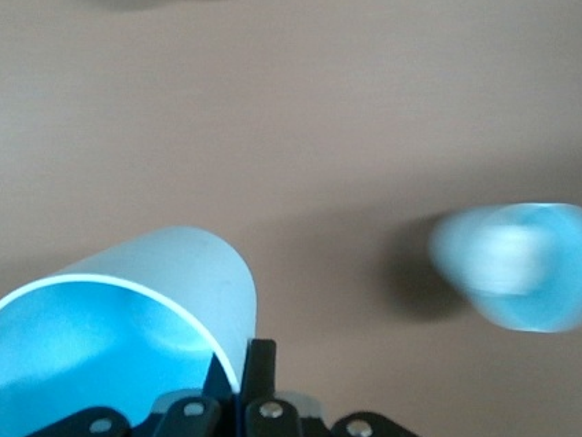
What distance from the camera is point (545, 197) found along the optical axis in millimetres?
399

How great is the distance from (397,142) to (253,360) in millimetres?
266

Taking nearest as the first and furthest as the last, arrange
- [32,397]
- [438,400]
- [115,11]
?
[32,397] < [115,11] < [438,400]

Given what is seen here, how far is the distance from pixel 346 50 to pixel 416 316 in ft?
0.656

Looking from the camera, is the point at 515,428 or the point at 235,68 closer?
the point at 235,68

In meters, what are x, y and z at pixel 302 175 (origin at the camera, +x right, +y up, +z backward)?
(0.008, 0.031, -0.375)

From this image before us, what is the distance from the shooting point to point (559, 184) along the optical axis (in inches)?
15.73

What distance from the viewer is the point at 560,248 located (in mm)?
337

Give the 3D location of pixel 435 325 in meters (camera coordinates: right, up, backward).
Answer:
(0.107, -0.078, -0.401)

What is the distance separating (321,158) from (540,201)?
0.168 meters

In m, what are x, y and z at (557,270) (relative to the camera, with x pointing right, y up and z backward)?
(0.167, -0.032, -0.337)

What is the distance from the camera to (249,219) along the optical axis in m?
0.375

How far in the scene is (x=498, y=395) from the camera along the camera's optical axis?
1.360ft

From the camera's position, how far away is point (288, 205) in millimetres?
377

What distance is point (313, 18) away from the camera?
14.26 inches

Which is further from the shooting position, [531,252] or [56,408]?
[531,252]

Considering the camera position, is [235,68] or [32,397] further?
[235,68]

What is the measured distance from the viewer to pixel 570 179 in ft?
1.312

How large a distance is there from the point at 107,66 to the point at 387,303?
25.8 centimetres

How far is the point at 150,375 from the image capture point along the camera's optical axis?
20.3 centimetres

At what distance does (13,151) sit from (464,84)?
0.318 meters

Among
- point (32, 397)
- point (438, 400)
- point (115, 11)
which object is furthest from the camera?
point (438, 400)

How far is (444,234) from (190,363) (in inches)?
8.90
